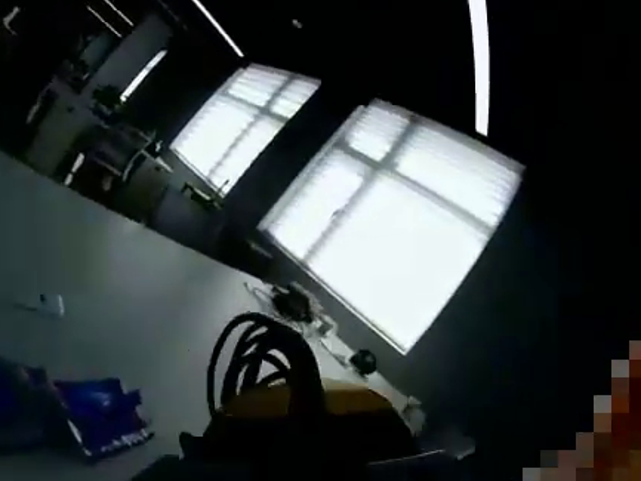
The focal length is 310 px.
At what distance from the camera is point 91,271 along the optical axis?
0.541m

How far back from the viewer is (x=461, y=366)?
189.2 centimetres

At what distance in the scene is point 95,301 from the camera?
47.7 centimetres

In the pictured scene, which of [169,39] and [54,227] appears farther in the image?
[169,39]

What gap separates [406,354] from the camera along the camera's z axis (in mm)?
2082

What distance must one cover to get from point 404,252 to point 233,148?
7.740 feet

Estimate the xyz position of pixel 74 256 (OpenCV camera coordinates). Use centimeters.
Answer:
(-53.3, 3.4, 52.6)

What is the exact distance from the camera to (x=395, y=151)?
8.887 ft

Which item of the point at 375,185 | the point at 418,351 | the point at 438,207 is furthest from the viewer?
the point at 375,185

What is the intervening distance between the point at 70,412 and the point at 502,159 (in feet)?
9.480

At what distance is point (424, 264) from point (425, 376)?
83.9cm

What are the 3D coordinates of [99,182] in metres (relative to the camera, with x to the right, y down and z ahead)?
(-2.372, -0.635, 2.726)

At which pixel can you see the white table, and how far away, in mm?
(46, 262), 425 mm

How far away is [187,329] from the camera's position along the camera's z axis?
2.235ft

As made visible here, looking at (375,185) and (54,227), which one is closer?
(54,227)

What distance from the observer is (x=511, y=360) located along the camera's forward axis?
175.3 centimetres

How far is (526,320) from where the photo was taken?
180.3 cm

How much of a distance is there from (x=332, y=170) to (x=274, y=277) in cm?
112.5
